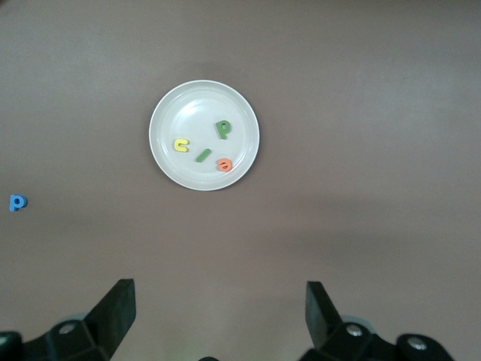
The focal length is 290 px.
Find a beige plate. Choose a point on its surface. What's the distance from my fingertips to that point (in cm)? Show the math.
Where the fingertips would meet: at (223, 287), depth: about 16.4 cm
Beige plate: at (177, 113), depth: about 53.4 cm
Ahead = object depth - fingertip depth = 53.4 - 16.4 = 37.0 cm
Right of the fingertips: about -10.8 cm
Down from the fingertips: about -18.5 cm
Straight-line distance = sqrt(ahead^2 + right^2 + down^2) = sqrt(37.0^2 + (-10.8)^2 + (-18.5)^2) = 42.8 cm
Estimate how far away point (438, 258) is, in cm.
62.3
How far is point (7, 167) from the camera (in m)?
0.54
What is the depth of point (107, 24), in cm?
50.4
